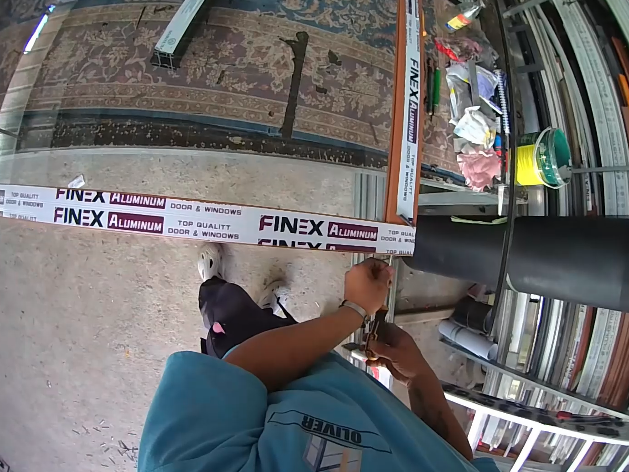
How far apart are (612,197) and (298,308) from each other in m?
1.536

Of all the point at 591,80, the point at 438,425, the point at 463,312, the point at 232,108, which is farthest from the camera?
the point at 463,312

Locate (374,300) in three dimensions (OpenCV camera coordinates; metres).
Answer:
(0.093, 0.103, 0.431)

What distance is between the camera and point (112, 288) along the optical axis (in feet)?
3.149

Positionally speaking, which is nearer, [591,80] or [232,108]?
[232,108]

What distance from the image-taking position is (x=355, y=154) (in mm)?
529

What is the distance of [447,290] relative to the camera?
162.9cm

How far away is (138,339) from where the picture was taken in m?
0.994

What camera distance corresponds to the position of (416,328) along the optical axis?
61.71 inches

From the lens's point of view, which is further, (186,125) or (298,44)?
(298,44)

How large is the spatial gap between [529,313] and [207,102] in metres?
1.621

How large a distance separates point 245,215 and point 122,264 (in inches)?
36.70

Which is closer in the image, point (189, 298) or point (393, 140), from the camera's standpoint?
point (393, 140)

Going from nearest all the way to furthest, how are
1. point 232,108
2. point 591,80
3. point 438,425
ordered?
point 438,425 < point 232,108 < point 591,80

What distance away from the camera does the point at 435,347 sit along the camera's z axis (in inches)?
64.72

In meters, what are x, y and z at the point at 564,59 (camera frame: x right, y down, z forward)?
(1.347, -1.004, 0.841)

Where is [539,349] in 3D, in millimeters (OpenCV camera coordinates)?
(1136, 596, 1013)

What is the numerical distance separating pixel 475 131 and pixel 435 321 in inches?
54.04

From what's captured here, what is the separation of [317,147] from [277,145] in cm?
7.6

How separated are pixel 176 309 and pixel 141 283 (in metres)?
0.187

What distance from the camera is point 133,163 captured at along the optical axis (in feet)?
3.108

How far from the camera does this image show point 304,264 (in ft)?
4.281

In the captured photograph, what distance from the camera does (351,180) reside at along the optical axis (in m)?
1.294
